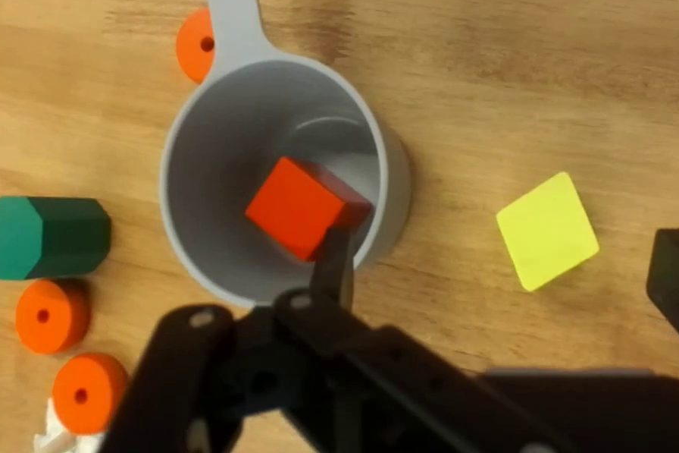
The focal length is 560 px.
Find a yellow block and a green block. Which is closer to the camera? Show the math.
Yellow block: pixel (548, 232), depth: about 18.7 cm
Green block: pixel (45, 237), depth: about 24.0 cm
Comparison: 18.7 < 24.0
Answer: yellow block
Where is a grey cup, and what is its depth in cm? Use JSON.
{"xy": [396, 191], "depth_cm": 19.4}
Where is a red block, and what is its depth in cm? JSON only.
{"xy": [295, 209], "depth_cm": 21.0}
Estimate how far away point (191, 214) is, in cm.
20.6
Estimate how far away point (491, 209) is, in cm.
22.5
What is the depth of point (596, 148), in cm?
21.6
